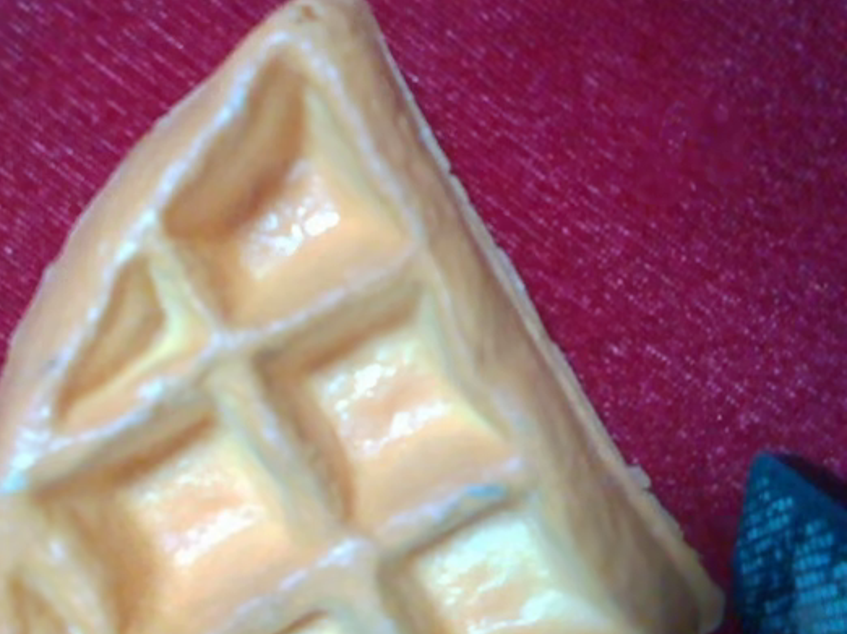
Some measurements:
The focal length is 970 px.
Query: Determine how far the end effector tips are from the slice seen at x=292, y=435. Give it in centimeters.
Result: 3.2cm
